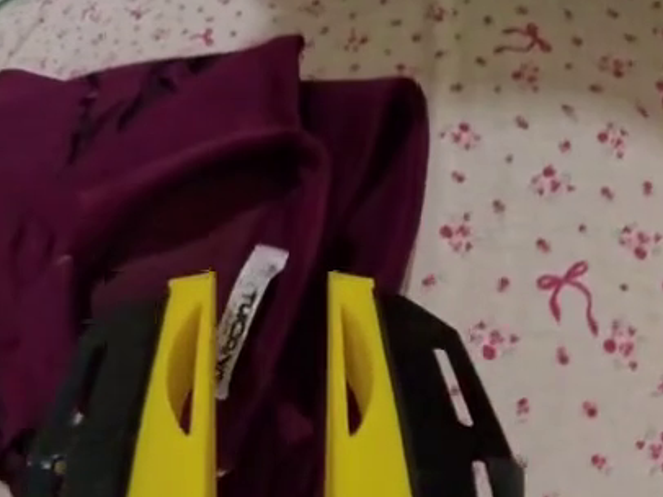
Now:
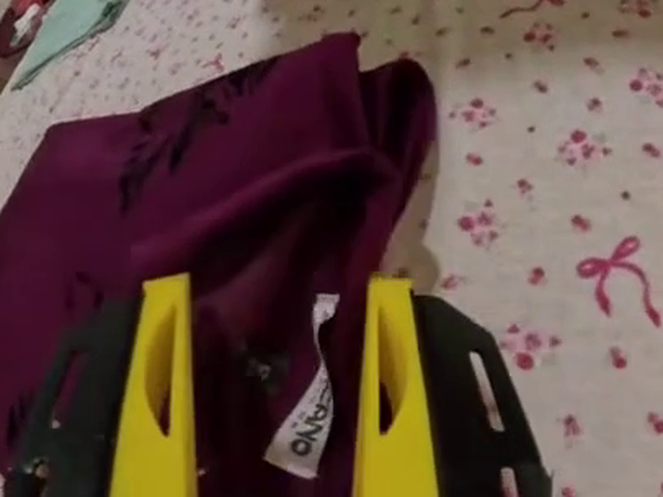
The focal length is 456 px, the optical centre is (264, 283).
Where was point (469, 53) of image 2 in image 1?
[462, 79]
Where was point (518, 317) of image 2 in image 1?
[485, 316]
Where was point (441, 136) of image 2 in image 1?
[431, 152]
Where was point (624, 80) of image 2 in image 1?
[593, 130]
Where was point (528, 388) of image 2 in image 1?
[492, 379]
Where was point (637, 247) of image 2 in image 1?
[586, 271]
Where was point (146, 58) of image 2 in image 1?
[125, 16]
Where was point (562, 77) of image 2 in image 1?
[541, 117]
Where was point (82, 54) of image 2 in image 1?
[48, 1]
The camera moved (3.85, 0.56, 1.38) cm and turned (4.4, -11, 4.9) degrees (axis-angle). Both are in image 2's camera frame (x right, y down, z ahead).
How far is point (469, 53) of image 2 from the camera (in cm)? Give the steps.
Match in image 1: (462, 79)
Lens distortion: too large to triangulate
Depth ~ 18.1 cm
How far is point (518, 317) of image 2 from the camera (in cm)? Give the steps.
Match in image 1: (485, 316)
Lens distortion: too large to triangulate
Depth ~ 13.8 cm
